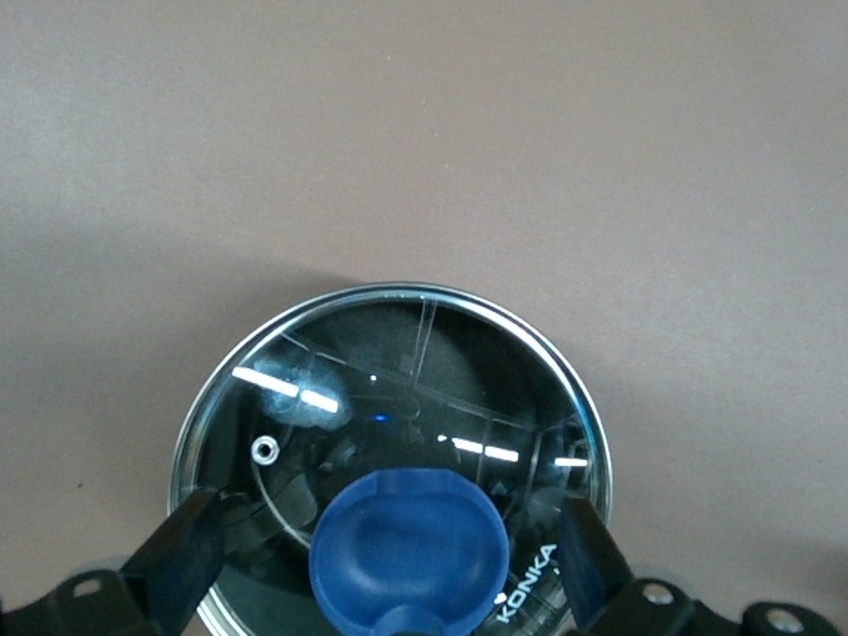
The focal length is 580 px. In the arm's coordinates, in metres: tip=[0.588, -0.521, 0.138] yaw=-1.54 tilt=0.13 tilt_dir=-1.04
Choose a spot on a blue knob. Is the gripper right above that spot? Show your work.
Blue knob: at (409, 552)
Going straight down, the gripper lands at: (389, 512)
Error right in the picture ≈ 0.006 m
Error up in the picture ≈ -0.013 m
Picture right, in the arm's axes = (cos(yaw), sin(yaw)) = (cos(-1.54), sin(-1.54)) = (0.031, -1.000)
Picture up, in the arm's axes = (-sin(yaw), cos(yaw)) = (1.000, 0.031)
Move = error right · picture right + error up · picture up = 0.006 · (0.031, -1.000) + (-0.013) · (1.000, 0.031) = (-0.013, -0.006) m
Target = tip + move = (0.588, -0.521) + (-0.013, -0.006) = (0.575, -0.527) m
Length of the move = √((-0.013)² + (-0.006)²) = 0.014 m
Lined up (within 0.02 m)? 0.014 < 0.02, so yes
